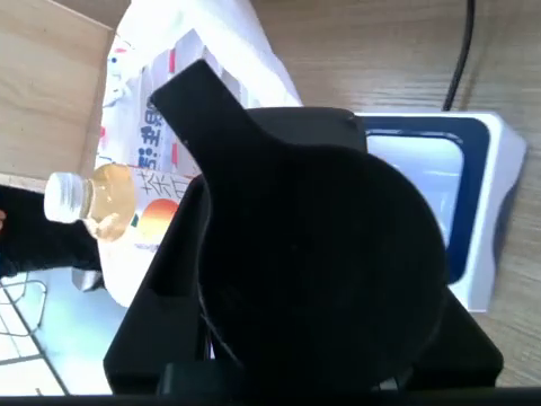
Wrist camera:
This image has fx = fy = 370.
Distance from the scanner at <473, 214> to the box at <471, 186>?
0.014 m

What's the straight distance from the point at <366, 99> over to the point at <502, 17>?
0.101 m

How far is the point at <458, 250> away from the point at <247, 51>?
0.200 m

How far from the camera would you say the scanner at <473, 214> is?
0.196 m

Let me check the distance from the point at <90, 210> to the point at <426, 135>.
0.244 m

